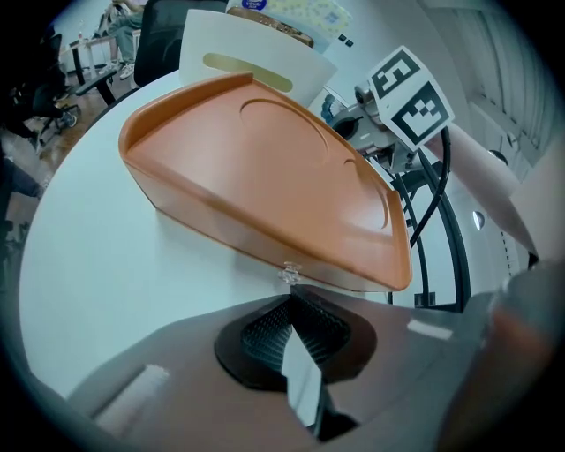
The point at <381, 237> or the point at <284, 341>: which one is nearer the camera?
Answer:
the point at <284, 341>
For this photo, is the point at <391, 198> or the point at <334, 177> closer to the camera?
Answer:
the point at <334, 177>
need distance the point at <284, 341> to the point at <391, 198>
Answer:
201 millimetres
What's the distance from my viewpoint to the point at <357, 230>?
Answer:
112 millimetres
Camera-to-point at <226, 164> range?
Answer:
77 millimetres
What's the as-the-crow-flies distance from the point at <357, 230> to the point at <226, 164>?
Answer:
118 millimetres
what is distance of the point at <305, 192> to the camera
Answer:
100 millimetres
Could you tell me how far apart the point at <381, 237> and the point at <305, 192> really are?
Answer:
100 millimetres
